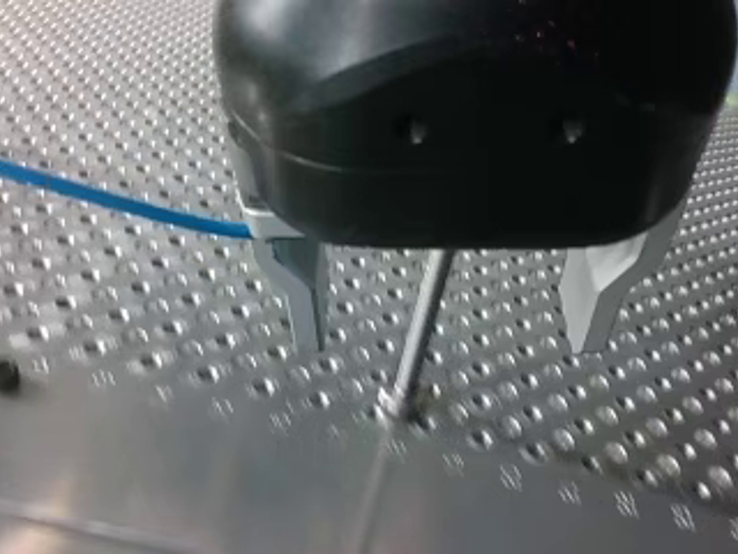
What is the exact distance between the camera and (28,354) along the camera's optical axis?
0.793ft

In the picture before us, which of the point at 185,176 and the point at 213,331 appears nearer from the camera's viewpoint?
the point at 213,331

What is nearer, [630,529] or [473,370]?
[630,529]

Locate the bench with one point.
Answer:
(72, 347)

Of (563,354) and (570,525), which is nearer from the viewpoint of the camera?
(570,525)

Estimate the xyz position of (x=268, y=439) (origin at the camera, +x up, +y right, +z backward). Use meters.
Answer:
(-0.053, -0.033, -0.229)

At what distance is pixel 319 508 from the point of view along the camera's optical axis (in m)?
0.209

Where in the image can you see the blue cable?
(72,183)

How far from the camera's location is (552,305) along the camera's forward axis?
336 millimetres

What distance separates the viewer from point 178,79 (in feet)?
1.622

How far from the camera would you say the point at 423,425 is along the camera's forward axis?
0.817 ft

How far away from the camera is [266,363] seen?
0.854ft

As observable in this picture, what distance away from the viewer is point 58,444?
21.2cm

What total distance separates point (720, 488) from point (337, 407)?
142 mm

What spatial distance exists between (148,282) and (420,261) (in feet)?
0.424

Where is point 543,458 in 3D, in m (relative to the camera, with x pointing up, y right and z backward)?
(-0.064, 0.062, -0.246)

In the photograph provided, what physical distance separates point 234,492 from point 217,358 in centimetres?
6.2

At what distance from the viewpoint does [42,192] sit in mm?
332

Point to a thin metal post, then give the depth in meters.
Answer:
(420, 324), 0.236 meters

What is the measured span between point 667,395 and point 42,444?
236 mm
